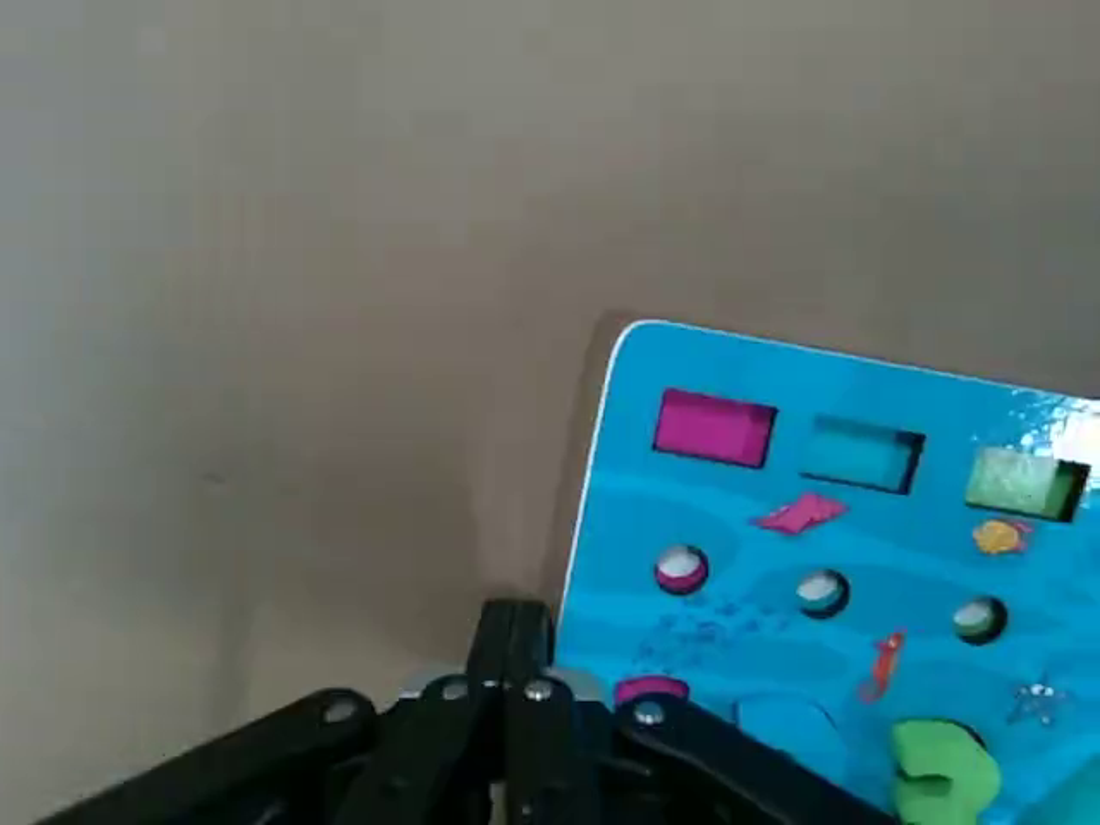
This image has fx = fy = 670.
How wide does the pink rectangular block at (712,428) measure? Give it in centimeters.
1.3 centimeters
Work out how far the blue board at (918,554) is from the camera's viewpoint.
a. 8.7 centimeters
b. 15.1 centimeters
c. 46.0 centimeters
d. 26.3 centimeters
b.
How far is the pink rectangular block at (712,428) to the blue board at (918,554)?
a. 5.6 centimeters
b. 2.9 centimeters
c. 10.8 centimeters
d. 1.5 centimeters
a.
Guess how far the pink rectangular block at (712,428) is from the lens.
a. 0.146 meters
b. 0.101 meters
a.
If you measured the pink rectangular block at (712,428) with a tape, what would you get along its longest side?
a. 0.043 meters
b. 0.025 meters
b.
